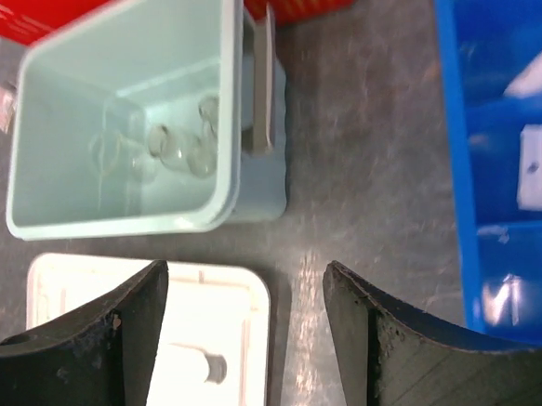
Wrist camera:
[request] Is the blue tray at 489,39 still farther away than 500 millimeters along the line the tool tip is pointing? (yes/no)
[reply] no
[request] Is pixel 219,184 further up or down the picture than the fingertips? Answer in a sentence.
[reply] In the picture, pixel 219,184 appears further up.
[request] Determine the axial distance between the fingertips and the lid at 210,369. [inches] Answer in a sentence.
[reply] In the pointing direction, the distance still to close between the jaws and the lid at 210,369 is 2.0 inches.
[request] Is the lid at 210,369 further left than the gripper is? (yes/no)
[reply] yes
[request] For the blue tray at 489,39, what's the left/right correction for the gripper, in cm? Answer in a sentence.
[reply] To line the gripper up with the blue tray at 489,39, it needs to move 20.1 centimeters to the right.
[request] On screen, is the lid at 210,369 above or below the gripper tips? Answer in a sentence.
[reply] The lid at 210,369 appears below the gripper tips in the picture.
